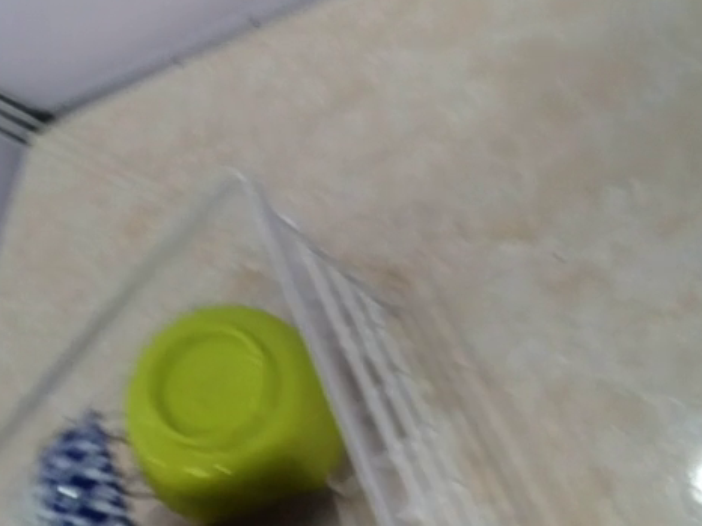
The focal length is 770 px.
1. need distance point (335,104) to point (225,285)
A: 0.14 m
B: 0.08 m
A
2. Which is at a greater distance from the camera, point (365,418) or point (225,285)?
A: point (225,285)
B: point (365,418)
A
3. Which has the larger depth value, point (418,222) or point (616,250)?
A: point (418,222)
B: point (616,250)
A
